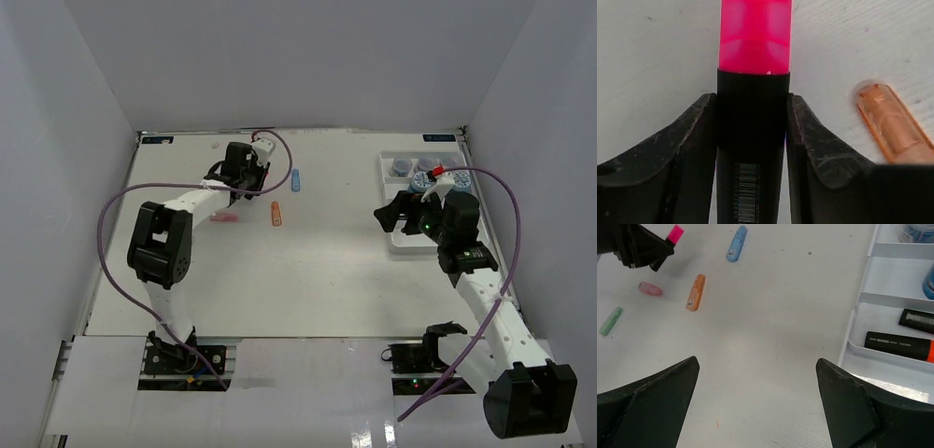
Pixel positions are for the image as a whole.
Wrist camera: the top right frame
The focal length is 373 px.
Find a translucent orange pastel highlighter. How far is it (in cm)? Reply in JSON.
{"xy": [897, 129], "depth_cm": 19.1}
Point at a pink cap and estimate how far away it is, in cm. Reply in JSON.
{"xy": [755, 26], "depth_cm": 12.7}
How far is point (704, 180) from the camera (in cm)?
11.0
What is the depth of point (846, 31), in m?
0.20
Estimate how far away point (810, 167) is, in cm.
7.6
